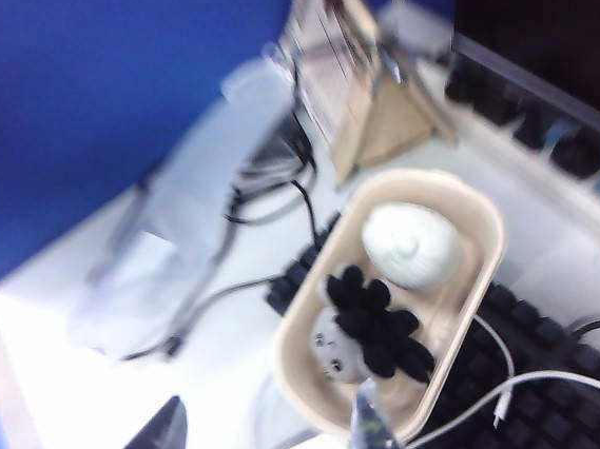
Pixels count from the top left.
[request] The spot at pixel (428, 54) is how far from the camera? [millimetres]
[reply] Depth: 528 mm.
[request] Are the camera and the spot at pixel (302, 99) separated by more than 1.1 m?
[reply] no
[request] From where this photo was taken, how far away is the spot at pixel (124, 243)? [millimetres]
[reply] 488 mm from the camera.
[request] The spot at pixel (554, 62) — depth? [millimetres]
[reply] Maybe 291 mm.
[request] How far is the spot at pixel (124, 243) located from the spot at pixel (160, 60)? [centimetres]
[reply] I'd say 18.7 cm.
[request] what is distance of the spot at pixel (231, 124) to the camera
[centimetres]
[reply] Around 48.8 cm.
